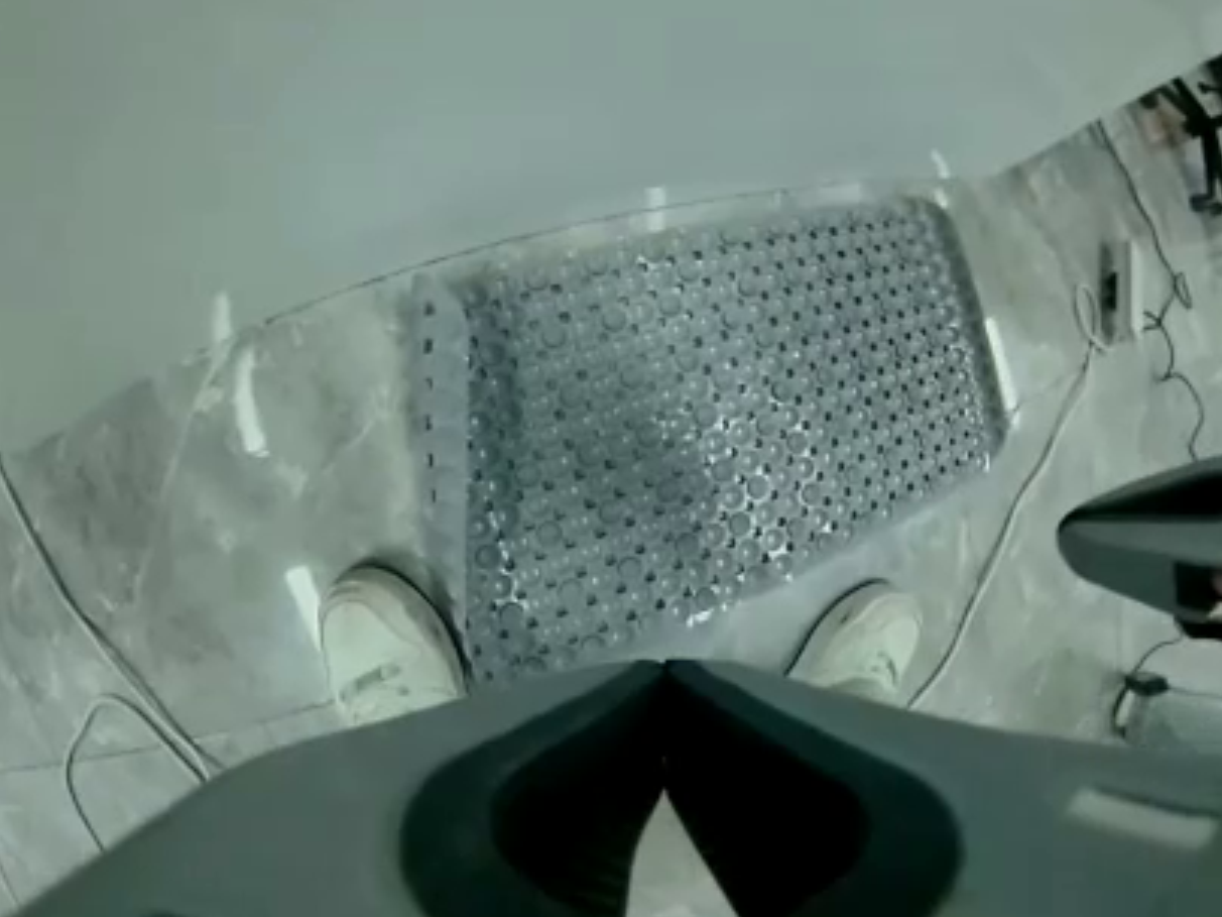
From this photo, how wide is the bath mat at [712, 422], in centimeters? 39 cm
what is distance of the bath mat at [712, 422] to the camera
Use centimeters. 43 cm
